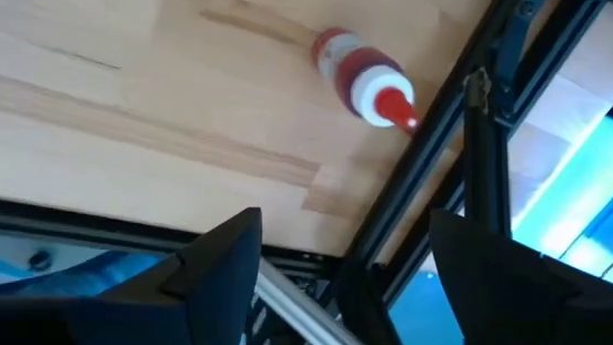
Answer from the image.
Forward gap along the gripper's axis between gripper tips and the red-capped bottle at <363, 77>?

Looks like 8.2 centimeters.

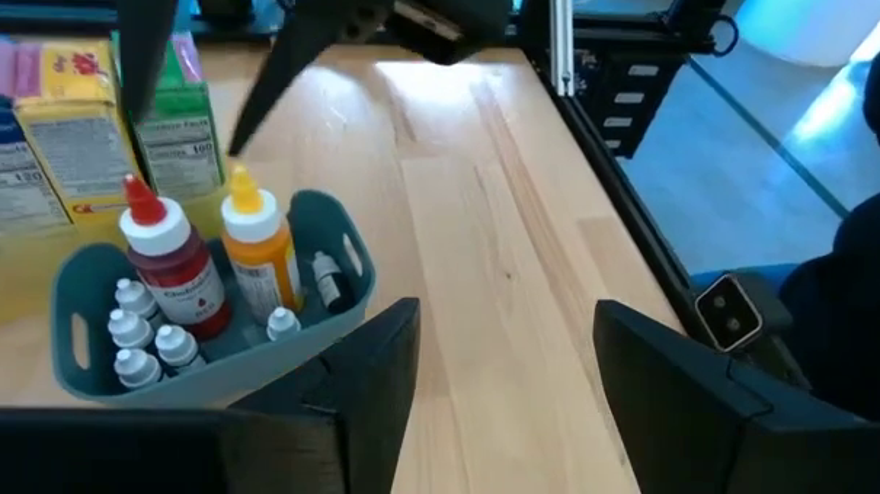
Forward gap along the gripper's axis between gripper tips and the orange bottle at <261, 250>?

Looks like 13.7 centimeters.

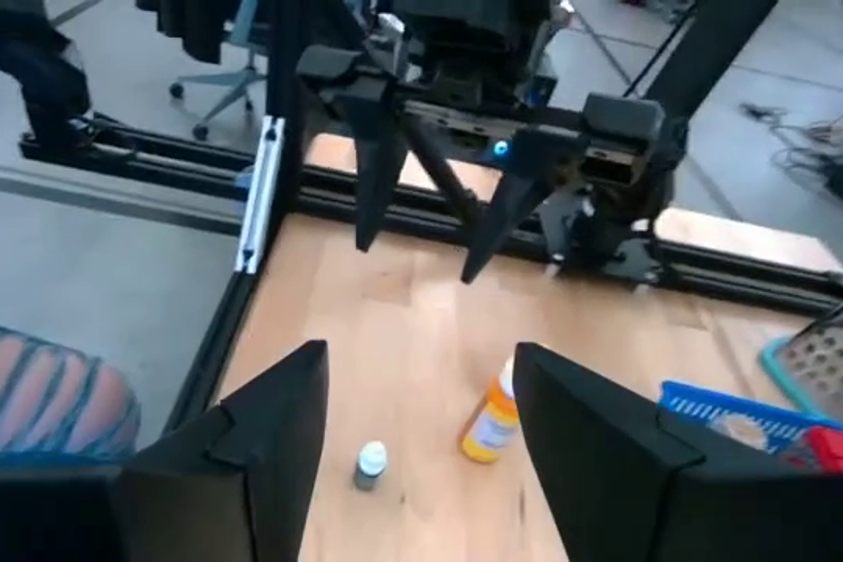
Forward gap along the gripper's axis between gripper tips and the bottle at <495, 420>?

Looks like 19.5 centimeters.

